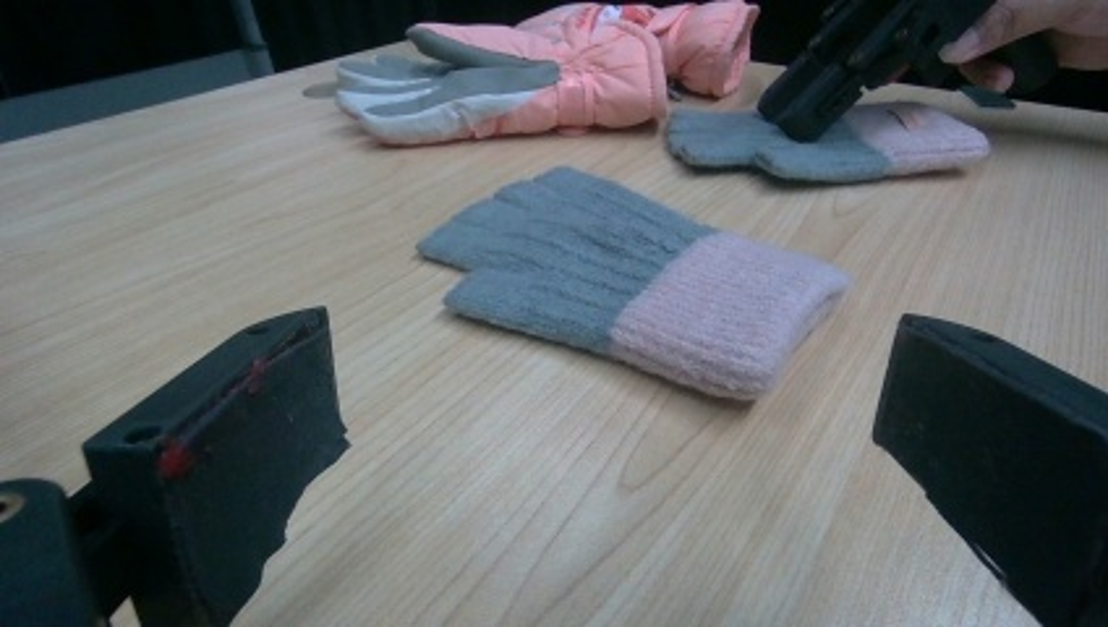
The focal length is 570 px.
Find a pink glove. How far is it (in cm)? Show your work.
Position in the image: (518, 82)
Edges: (340, 84), (664, 80)
Size in the image = √((664 - 340)² + (84 - 80)²) = 324 px
Physical size ≈ 21.2 cm
Depth = focal length × physical size / size in the image = 570 × 21.2 / 324 = 37.3 cm
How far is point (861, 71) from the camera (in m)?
0.29
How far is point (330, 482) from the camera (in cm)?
15.5
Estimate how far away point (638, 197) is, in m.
0.26
